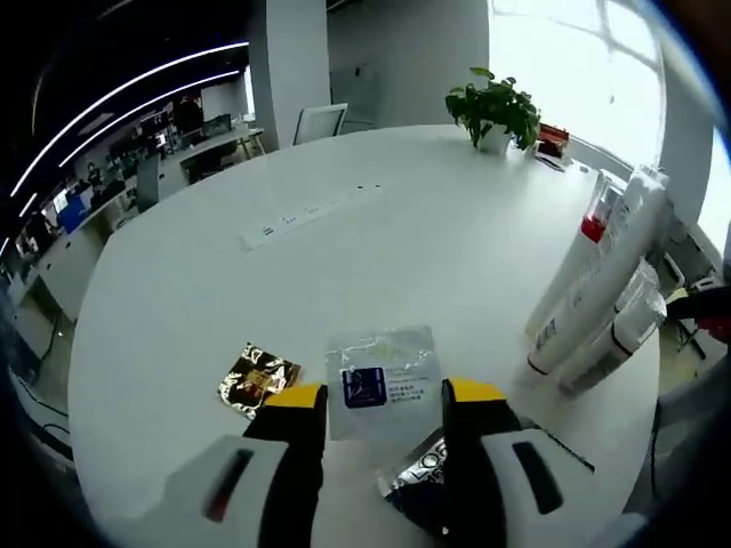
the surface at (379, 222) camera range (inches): 13.9
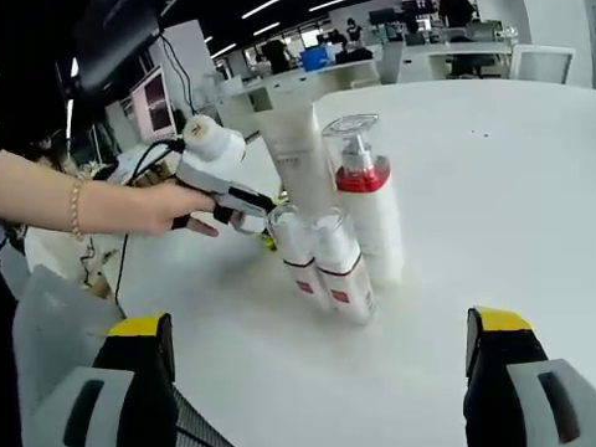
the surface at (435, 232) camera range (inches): 11.1
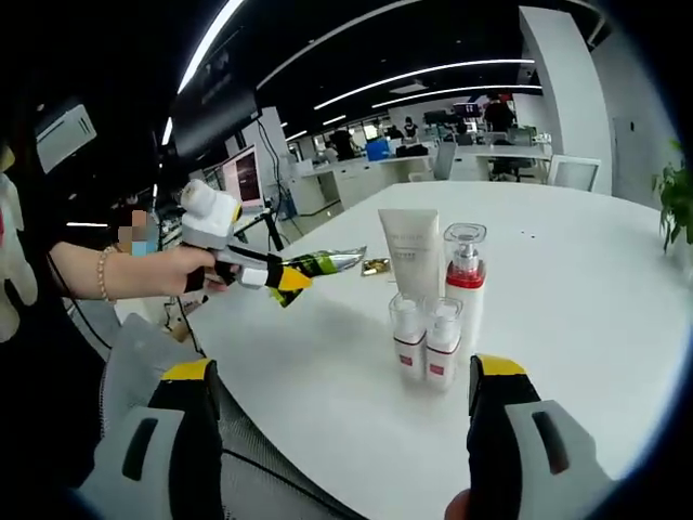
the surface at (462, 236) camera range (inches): 7.2
